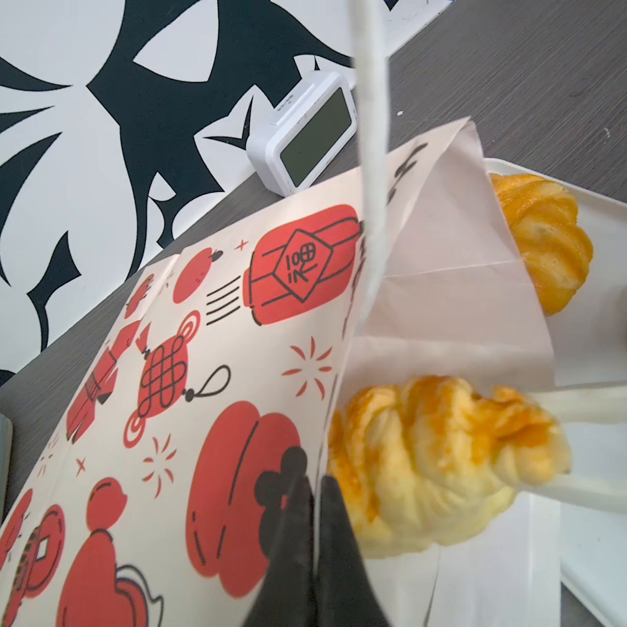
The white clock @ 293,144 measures 8.3 centimeters across.
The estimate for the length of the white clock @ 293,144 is 14.2 centimeters.
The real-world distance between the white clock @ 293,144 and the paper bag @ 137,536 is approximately 35.3 centimeters.
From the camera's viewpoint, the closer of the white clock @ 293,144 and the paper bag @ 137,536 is the paper bag.
